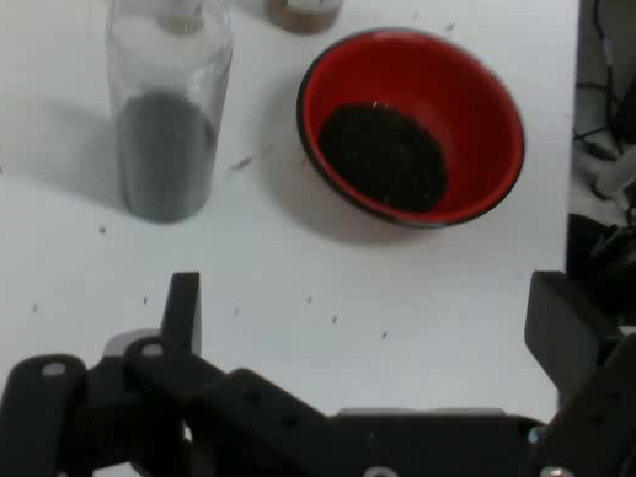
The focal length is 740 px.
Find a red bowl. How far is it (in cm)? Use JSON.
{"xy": [410, 70], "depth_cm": 53.9}
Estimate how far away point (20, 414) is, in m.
0.118
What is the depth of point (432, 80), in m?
0.540
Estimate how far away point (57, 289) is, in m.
0.474
